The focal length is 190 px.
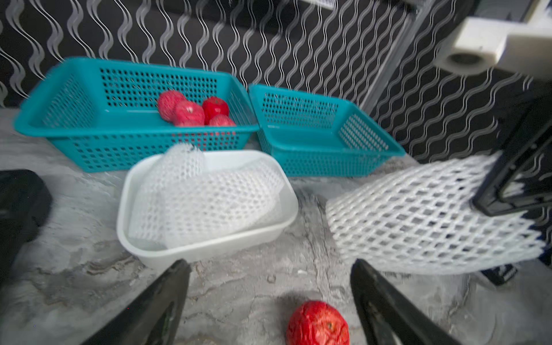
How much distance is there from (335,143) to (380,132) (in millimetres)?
134

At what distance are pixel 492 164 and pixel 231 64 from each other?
0.55m

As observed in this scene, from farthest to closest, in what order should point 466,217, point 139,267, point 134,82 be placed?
point 134,82 > point 139,267 > point 466,217

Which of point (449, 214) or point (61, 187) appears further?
point (61, 187)

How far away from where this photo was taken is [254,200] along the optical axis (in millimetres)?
245

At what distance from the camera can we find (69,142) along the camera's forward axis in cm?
27.4

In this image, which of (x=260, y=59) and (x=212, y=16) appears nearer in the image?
(x=212, y=16)

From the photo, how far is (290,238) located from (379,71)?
30.39 inches

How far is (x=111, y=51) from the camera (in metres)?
0.44

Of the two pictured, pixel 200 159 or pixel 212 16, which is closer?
pixel 200 159

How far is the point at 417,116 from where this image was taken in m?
0.71

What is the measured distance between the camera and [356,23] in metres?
0.62

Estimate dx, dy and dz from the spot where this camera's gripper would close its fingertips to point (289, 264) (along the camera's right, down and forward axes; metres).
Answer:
(0.027, 0.101, 0.211)

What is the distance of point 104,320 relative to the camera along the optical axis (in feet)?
0.70

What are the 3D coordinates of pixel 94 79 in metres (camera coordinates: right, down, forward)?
(-0.384, -0.168, 0.416)

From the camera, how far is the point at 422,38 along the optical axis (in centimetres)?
67.1

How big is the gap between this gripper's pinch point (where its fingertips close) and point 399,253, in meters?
0.14

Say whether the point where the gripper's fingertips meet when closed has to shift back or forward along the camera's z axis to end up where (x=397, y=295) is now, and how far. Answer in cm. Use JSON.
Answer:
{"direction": "back", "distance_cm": 2.4}

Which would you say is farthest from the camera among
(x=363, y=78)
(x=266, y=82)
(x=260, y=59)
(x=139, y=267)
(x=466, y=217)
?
(x=363, y=78)

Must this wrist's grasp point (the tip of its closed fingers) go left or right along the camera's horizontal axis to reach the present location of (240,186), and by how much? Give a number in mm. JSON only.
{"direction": "left", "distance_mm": 41}

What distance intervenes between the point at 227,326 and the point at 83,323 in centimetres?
15.3

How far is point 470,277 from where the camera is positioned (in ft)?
1.23

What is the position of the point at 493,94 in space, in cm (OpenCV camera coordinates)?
(61.1, -17.6, 53.0)

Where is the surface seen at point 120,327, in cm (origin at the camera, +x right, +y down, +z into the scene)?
(-4.6, 4.7, 5.9)

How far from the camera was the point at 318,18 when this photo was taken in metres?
0.57

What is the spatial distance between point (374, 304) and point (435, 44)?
866 mm

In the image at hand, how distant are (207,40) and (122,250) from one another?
45.6cm
